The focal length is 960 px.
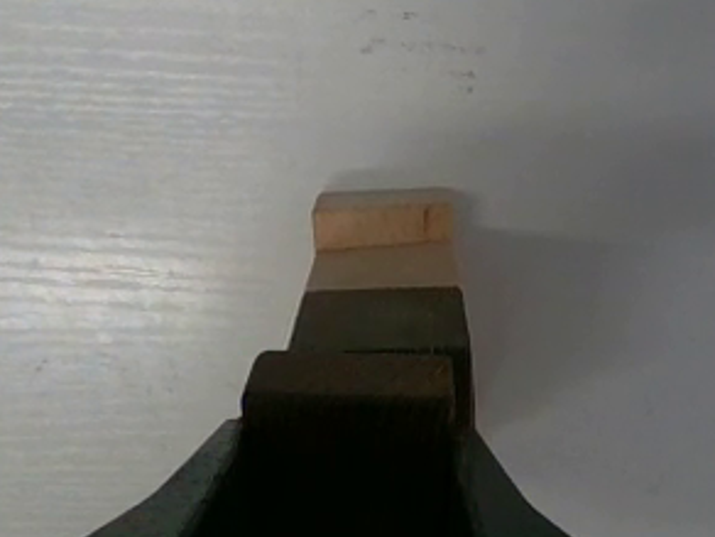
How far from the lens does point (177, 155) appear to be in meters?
0.22

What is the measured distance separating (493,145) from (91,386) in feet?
0.37

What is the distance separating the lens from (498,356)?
231mm

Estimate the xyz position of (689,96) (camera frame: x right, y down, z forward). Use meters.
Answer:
(0.073, -0.037, 0.209)

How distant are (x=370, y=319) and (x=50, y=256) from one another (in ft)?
0.32

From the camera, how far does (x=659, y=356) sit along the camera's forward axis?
0.750ft

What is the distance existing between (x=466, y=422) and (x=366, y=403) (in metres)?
0.03

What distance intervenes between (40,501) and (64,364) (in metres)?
0.04

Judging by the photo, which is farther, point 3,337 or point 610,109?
point 3,337

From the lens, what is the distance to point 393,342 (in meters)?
0.16

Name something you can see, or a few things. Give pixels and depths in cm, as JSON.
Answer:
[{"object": "dark brown cube", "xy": [351, 476], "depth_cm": 13.9}, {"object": "dark block", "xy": [383, 324], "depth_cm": 16.6}]

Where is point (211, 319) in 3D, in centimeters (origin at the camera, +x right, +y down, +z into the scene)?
(-3.5, 1.3, 23.2)

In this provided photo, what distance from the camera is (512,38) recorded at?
0.21 metres

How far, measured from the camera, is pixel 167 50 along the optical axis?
212mm

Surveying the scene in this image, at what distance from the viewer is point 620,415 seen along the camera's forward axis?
0.767 feet

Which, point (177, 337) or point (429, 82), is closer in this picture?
point (429, 82)

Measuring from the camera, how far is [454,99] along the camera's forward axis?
21.2 centimetres
